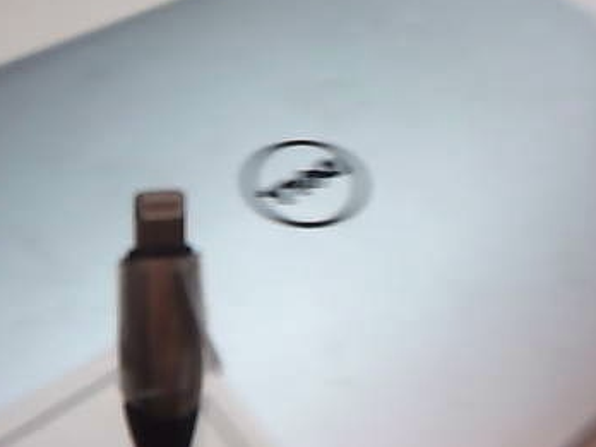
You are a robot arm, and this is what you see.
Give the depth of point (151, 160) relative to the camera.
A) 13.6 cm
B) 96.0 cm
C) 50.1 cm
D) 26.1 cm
D
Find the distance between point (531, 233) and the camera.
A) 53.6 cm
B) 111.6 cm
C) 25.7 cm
C
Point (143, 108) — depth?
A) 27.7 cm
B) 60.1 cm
A
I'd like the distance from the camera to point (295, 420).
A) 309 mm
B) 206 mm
B
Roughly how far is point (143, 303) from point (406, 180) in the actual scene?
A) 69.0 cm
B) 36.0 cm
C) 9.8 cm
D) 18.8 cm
D
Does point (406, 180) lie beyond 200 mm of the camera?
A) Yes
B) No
A
